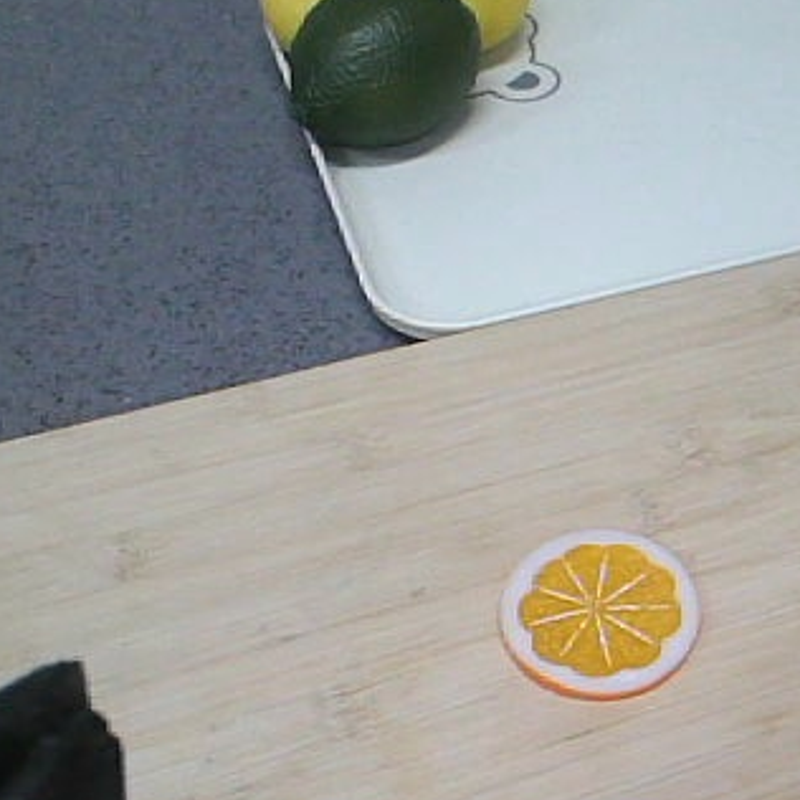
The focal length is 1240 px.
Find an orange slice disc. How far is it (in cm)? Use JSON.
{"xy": [598, 606], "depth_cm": 35.2}
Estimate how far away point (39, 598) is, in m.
0.357
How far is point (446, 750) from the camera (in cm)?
32.5
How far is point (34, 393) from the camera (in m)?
0.436
